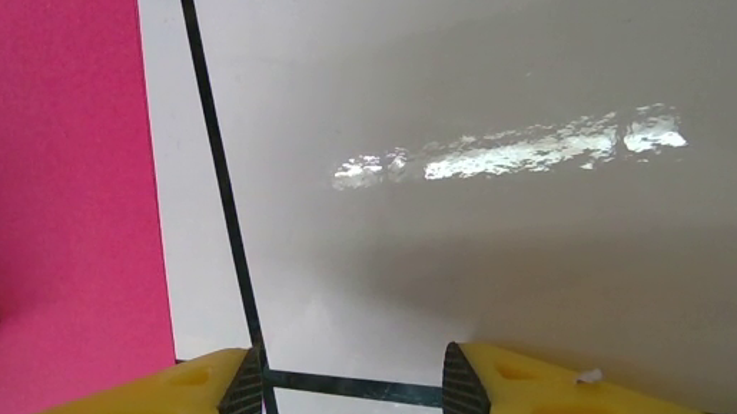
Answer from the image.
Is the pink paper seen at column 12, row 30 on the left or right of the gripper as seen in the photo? For the pink paper seen at column 12, row 30, it's left.
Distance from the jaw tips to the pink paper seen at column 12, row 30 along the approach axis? 0.075 meters.
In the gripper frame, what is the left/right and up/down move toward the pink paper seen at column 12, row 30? It's 0.086 meters to the left and 0.039 meters up.
